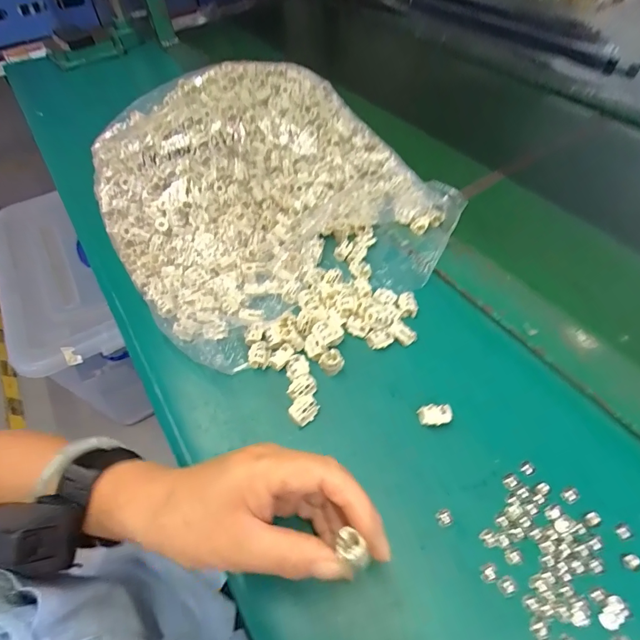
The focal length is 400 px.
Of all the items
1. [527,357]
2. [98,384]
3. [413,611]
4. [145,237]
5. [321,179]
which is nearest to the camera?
[413,611]

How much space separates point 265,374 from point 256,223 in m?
0.192

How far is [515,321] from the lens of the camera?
0.375m

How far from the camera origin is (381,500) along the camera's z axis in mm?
292

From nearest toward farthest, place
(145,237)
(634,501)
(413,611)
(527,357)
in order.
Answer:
(413,611), (634,501), (527,357), (145,237)

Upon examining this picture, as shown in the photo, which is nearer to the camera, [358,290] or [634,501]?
[634,501]

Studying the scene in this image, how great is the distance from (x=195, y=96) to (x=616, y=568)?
628 millimetres

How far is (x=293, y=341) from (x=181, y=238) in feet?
0.560

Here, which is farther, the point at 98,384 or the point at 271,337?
the point at 98,384

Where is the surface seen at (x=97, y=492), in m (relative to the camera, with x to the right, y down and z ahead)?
(-0.134, 0.104, 0.243)

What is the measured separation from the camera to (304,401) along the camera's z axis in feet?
1.077

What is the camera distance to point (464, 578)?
0.858ft

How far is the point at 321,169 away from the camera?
485 mm

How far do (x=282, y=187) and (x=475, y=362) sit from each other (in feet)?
0.953

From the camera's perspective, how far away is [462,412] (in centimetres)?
32.9

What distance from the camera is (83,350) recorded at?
833 mm

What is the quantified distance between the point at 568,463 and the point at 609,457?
31mm

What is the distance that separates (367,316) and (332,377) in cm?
6.6

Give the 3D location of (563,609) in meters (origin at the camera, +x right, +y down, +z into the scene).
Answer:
(0.150, 0.179, 0.249)

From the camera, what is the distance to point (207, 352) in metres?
0.373

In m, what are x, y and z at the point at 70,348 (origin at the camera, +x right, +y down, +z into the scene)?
(-0.504, 0.058, 0.809)

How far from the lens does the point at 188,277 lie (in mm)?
401

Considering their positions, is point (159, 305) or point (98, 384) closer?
point (159, 305)
